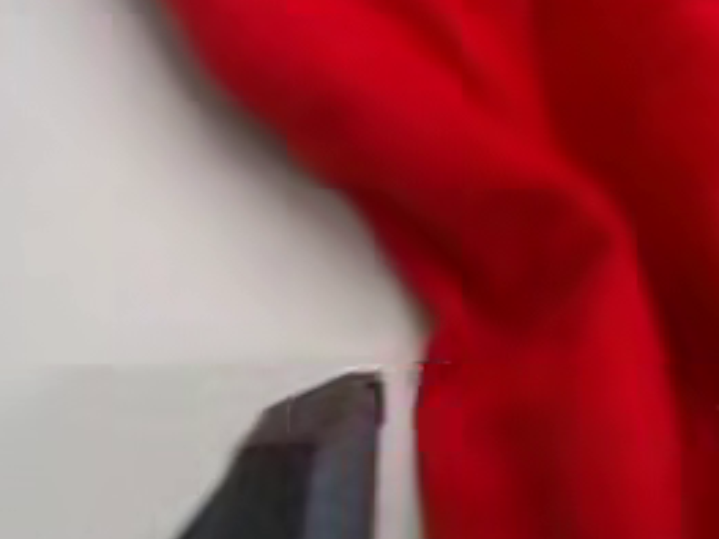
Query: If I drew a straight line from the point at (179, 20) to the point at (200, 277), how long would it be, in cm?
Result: roughly 2.7 cm
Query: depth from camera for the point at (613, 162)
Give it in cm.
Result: roughly 11.2 cm
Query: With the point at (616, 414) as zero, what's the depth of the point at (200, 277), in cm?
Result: roughly 2.2 cm
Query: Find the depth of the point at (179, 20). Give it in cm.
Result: roughly 11.8 cm
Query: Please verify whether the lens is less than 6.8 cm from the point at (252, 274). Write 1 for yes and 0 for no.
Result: 0
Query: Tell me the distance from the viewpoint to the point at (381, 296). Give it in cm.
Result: roughly 10.9 cm
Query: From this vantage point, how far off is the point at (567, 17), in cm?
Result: roughly 12.2 cm
